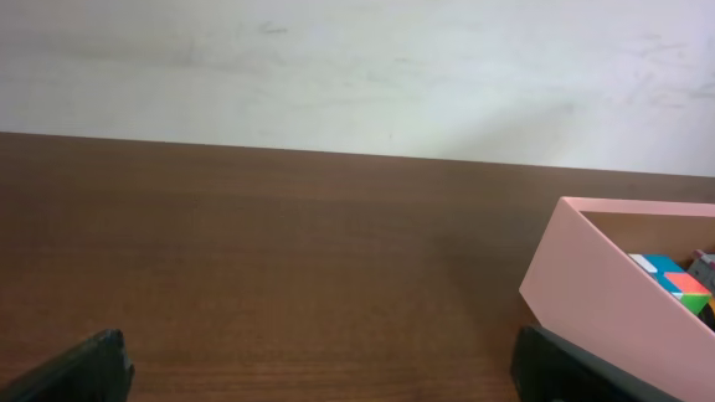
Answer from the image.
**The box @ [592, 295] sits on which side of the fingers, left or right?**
right

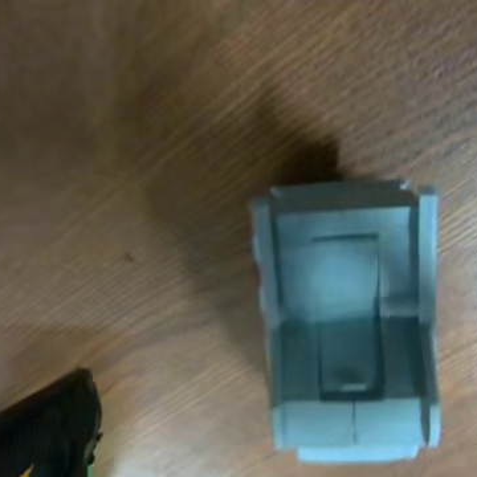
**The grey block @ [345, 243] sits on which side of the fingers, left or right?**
right

